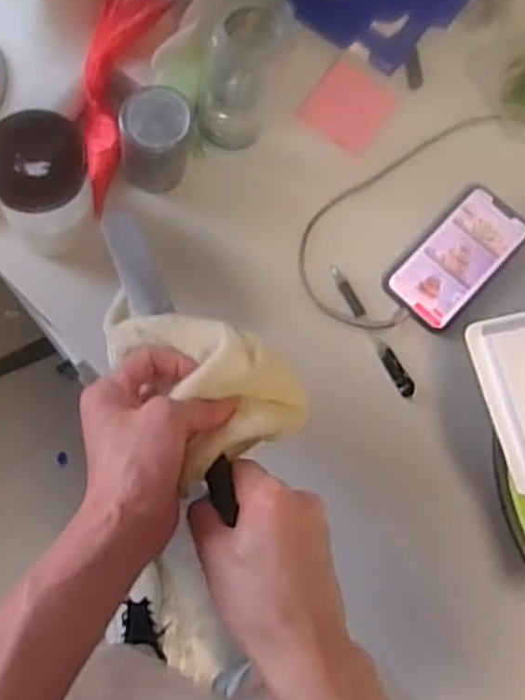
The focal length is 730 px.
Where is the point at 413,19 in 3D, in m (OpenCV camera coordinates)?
(0.147, -0.328, 0.725)

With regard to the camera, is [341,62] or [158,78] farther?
[341,62]

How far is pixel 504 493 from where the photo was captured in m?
0.592

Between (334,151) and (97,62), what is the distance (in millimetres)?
252

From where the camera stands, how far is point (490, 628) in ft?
2.307

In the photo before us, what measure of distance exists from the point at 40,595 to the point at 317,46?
59.9 cm

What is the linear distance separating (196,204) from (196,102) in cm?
9.8

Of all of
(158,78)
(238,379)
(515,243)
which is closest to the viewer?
(238,379)

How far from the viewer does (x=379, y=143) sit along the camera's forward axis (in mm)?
753

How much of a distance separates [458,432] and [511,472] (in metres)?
0.135

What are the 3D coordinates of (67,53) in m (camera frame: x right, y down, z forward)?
(-0.187, -0.287, 0.665)

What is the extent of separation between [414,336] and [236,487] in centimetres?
31.2

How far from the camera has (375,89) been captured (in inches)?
30.09

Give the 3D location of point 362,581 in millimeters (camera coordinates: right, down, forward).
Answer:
(83, 201, 698)

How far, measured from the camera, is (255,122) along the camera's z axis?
73.6 cm

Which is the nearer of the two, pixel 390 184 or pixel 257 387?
pixel 257 387

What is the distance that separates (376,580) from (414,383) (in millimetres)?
178

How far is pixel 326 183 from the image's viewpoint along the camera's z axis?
737 millimetres

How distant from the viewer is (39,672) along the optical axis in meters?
0.379

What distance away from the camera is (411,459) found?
27.92 inches

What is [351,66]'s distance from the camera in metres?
0.761

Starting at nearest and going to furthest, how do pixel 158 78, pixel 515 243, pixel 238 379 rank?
pixel 238 379 → pixel 158 78 → pixel 515 243
